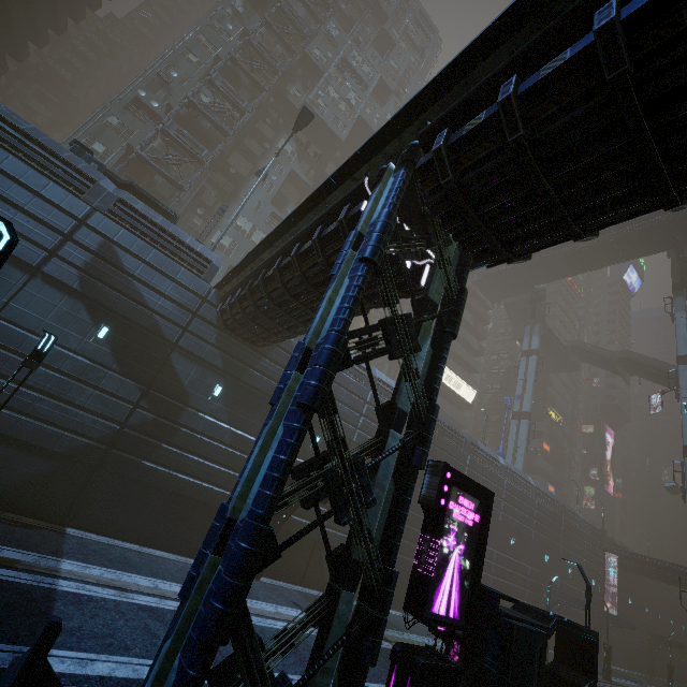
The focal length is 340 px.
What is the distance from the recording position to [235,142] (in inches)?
1410

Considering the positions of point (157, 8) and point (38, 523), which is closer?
point (38, 523)

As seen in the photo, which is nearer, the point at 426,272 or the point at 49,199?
the point at 426,272

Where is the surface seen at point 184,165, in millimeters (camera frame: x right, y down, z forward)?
(-14502, -16162, 31250)

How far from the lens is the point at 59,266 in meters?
14.5

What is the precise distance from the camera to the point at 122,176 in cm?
3089

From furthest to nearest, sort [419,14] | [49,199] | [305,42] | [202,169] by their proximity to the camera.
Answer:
[419,14]
[305,42]
[202,169]
[49,199]

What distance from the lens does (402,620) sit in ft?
66.6

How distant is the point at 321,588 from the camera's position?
770 inches

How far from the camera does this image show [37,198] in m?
14.4

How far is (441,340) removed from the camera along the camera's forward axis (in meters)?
7.63

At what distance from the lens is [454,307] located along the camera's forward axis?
26.0 ft

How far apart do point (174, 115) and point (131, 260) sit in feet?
72.2

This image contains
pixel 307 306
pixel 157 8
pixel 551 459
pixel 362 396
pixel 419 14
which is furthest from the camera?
pixel 157 8

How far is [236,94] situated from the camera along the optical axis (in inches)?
1359

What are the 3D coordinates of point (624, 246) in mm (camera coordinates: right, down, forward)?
(32381, -11206, 39625)

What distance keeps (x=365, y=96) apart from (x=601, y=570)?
215ft

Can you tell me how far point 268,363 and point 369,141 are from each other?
13.5 m

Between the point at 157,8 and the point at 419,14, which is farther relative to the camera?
the point at 157,8

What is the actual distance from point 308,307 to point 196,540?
493 inches

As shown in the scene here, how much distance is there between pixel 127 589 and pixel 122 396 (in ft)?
25.1

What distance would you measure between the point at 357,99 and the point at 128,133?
28.5 meters

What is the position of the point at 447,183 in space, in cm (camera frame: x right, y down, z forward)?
(199, -308, 659)
